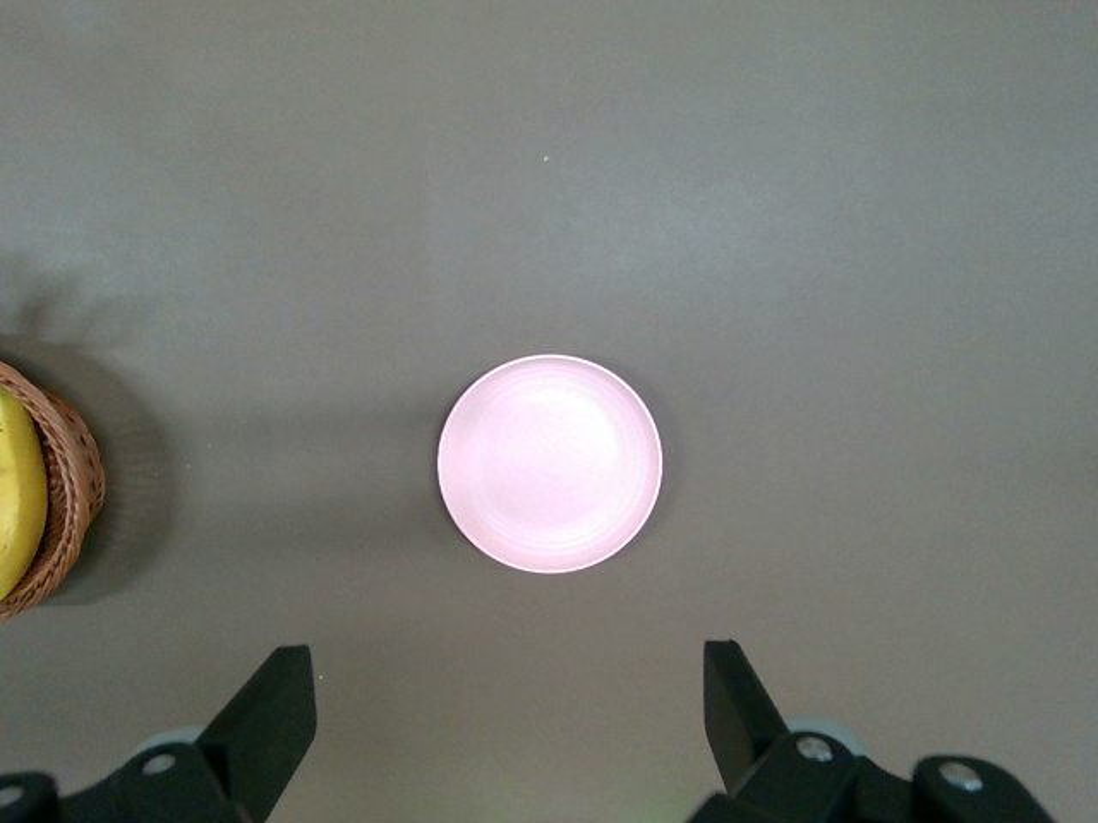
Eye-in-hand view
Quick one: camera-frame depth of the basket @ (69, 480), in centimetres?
About 53.8 centimetres
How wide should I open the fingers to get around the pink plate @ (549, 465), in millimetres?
About 200 millimetres
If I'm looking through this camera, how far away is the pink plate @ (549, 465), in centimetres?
About 59.9 centimetres
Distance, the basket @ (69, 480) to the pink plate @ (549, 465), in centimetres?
About 39.8 centimetres
